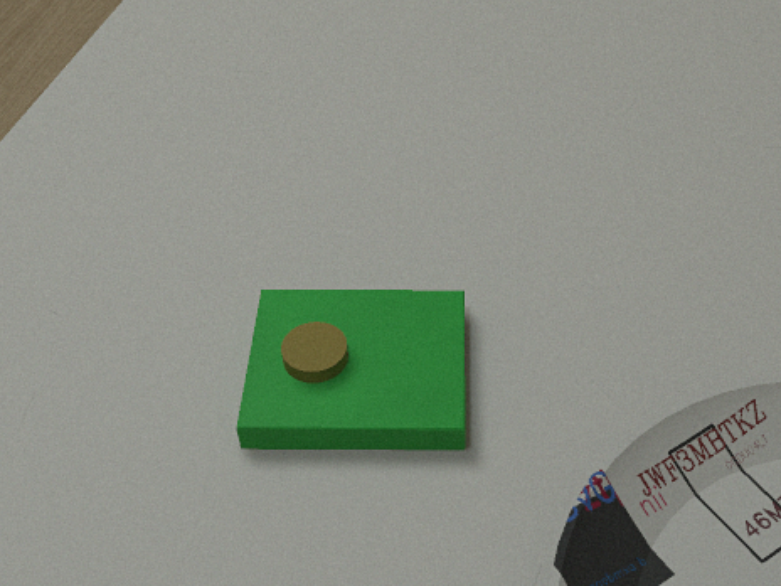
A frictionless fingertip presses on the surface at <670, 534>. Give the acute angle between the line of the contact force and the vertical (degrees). About 1°
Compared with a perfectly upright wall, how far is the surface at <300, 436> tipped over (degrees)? About 1°
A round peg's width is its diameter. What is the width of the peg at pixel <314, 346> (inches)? About 1.0 inches
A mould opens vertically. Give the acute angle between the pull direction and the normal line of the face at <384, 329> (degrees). About 0°
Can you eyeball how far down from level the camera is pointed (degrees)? About 46°
